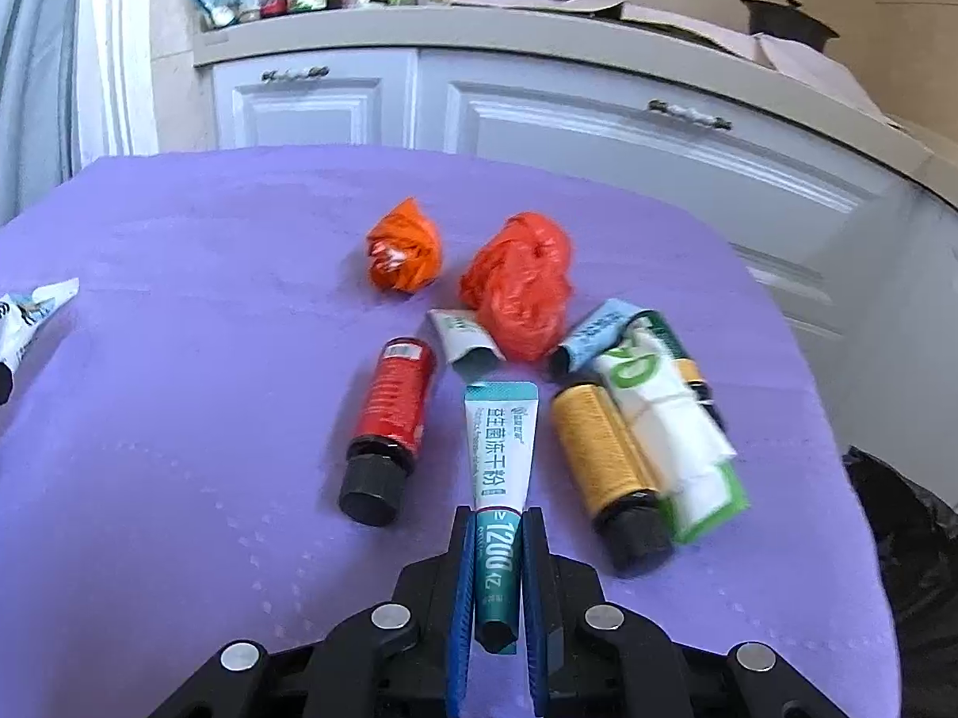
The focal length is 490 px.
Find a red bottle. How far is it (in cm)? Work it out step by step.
Pixel: (391, 423)
Edge pixels: (357, 422), (420, 439)
Size in the image = sqrt((420 - 357)**2 + (439 - 422)**2) = 65 px
Actual size ~ 2.2 cm
Distance = focal length * actual size / size in the image = 490 * 2.2 / 65 = 16.6 cm
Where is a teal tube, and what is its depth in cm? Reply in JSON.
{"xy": [499, 479], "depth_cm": 12.6}
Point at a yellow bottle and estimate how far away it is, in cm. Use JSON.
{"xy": [597, 445], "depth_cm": 16.0}
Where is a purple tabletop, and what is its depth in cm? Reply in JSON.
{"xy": [181, 526], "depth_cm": 13.8}
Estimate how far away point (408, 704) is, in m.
0.063
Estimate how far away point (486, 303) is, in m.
0.197
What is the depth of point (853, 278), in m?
0.642
